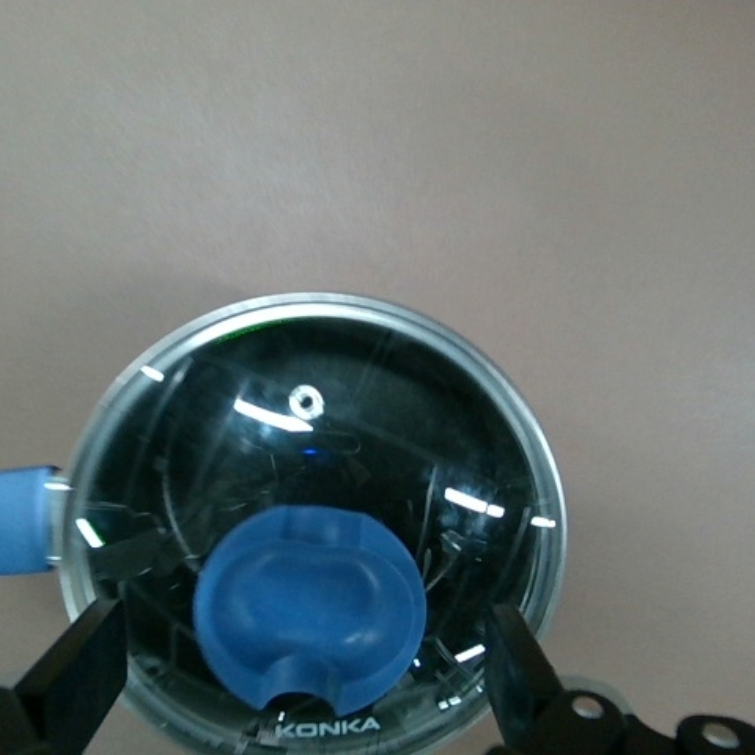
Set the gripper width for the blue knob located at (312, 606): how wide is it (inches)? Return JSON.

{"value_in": 2.5}

